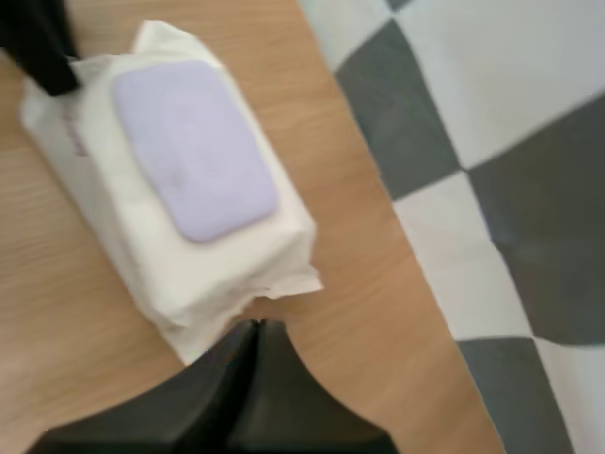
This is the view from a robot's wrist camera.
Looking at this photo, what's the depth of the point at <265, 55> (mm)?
The depth of the point at <265, 55> is 356 mm.
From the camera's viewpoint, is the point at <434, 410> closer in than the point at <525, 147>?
no
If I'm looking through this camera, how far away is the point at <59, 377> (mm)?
Measured from the camera, the point at <59, 377> is 225 mm away.
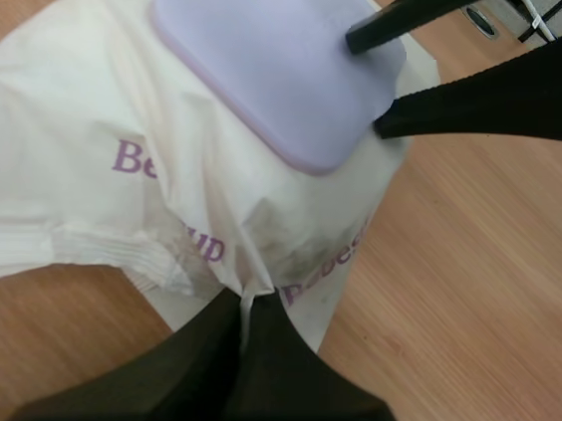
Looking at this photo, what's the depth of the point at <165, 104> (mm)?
The depth of the point at <165, 104> is 116 mm.
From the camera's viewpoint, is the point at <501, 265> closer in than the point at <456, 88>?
no
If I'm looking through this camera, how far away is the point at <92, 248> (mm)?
Measured from the camera, the point at <92, 248> is 121 mm away.
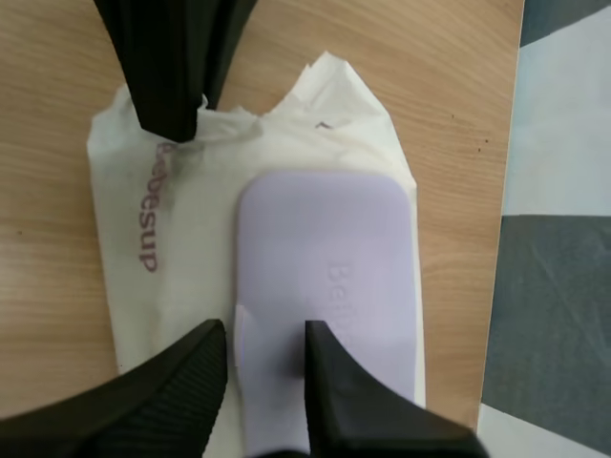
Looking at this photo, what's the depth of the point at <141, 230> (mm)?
The depth of the point at <141, 230> is 127 mm.
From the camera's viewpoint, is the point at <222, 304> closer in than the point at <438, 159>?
yes
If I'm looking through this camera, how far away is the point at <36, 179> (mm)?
Measured from the camera, the point at <36, 179> is 131 mm away.
